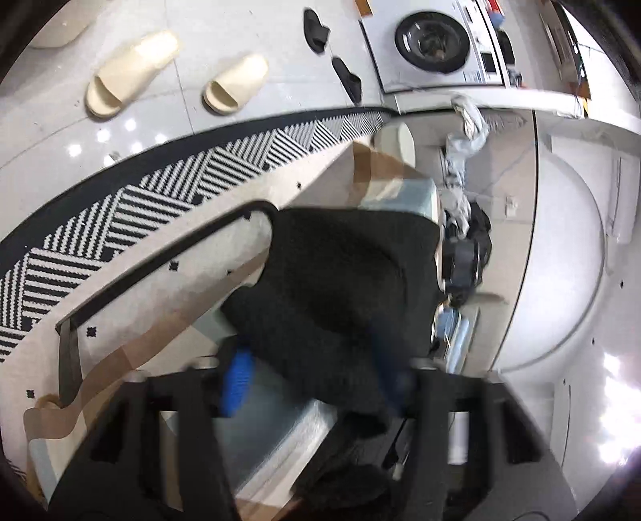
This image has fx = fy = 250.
1. Please tell me the depth of point [441, 146] as seen from the camera.
A) 135.6cm
B) 66.7cm
A)
2. Would you say point [262, 125] or point [503, 291] is farther from the camera?
A) point [262, 125]
B) point [503, 291]
B)
3. What depth does the camera see point [182, 158] at?
A) 27.1cm
B) 48.7cm
B)
